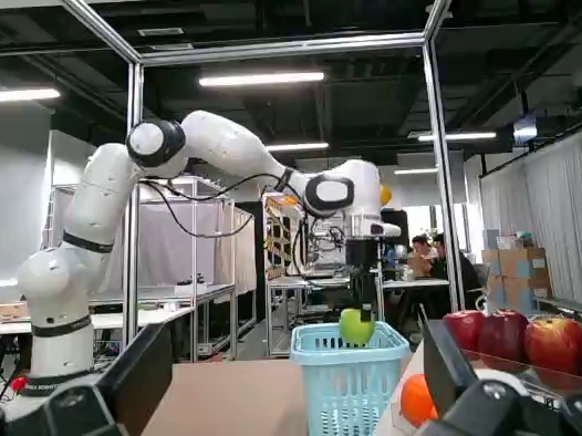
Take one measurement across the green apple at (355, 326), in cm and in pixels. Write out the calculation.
Actual size ≈ 7.6 cm
Edge pixels: (339, 322), (373, 331)
Apparent size = √((373 − 339)² + (331 − 322)²) = 35 px
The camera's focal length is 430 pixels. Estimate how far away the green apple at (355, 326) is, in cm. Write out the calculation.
Distance = focal length × actual size / apparent size = 430 × 7.6 / 35 = 93.4 cm
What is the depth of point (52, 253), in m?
0.819
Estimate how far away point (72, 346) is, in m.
0.830
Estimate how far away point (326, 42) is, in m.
1.647
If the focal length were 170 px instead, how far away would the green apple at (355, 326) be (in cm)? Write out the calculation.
Distance = focal length × actual size / apparent size = 170 × 7.6 / 35 = 36.9 cm
